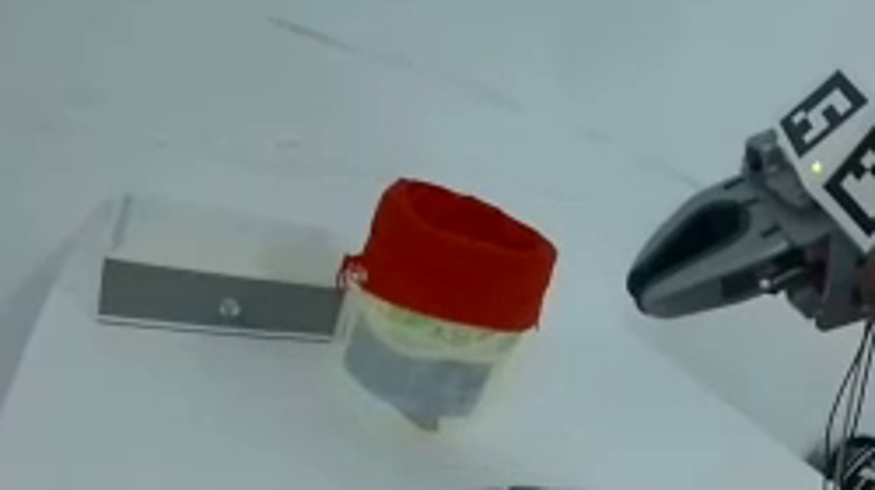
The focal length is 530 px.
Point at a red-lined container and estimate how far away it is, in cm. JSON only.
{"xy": [446, 281], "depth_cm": 43.5}
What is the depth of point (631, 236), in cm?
90.1
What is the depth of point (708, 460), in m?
0.58
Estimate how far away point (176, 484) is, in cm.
29.4
